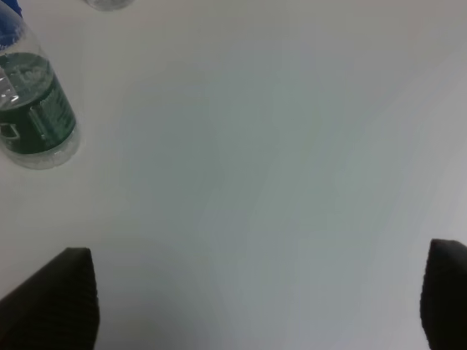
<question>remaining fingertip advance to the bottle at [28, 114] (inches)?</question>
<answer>Something like 10 inches.</answer>
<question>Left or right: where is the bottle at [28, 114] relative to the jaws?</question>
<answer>left</answer>
